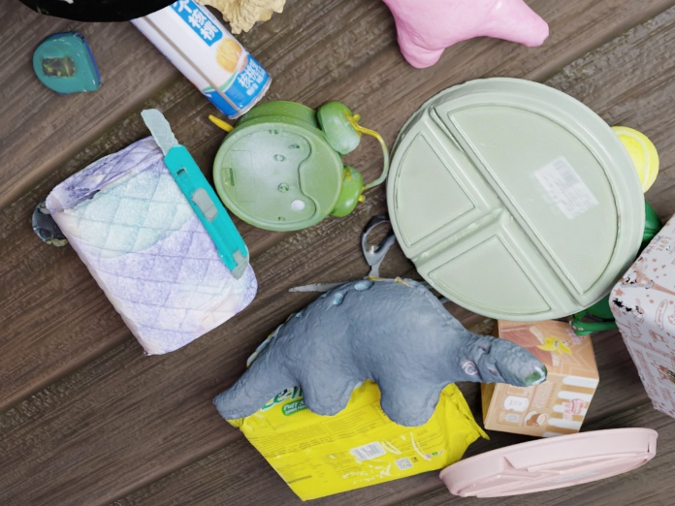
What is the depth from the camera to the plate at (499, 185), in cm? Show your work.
Edge pixels: (386, 198), (644, 198)
Physical size parallel to the image plane: about 22.5 cm
Size in pixels = 644 - 386 = 258 px
Focal length: about 890 px
Depth = focal length * physical size / size in pixels = 890 * 22.5 / 258 = 77.6 cm
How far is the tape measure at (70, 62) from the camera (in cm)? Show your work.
Edge pixels: (32, 63), (96, 63)
Physical size parallel to the image plane: about 5.7 cm
Size in pixels = 96 - 32 = 64 px
Depth = focal length * physical size / size in pixels = 890 * 5.7 / 64 = 79.3 cm
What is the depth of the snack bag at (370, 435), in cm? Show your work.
Edge pixels: (259, 452), (468, 404)
Physical size parallel to the image plane: about 23.0 cm
Size in pixels = sqrt((468 - 259)^2 + (452 - 404)^2) = 214 px
Depth = focal length * physical size / size in pixels = 890 * 23.0 / 214 = 95.7 cm
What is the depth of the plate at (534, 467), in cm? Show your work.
Edge pixels: (443, 482), (657, 444)
Physical size parallel to the image plane: about 22.8 cm
Size in pixels = sqrt((657 - 443)^2 + (482 - 444)^2) = 217 px
Depth = focal length * physical size / size in pixels = 890 * 22.8 / 217 = 93.5 cm
